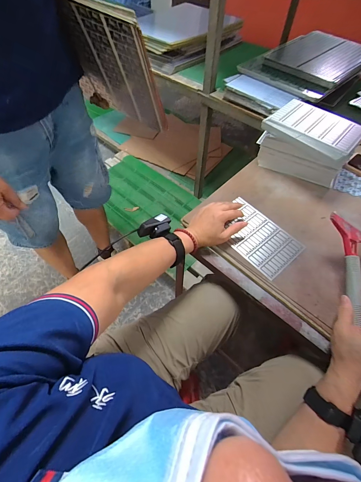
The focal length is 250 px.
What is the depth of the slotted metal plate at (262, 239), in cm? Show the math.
Opposite edges: (233, 200), (300, 253)
Physical span ≈ 18.9 cm
Span in the image = √((300 − 233)² + (253 − 200)²) = 85 px
Distance = focal length × physical span ÷ span in the image = 250 × 18.9 ÷ 85 = 55.6 cm
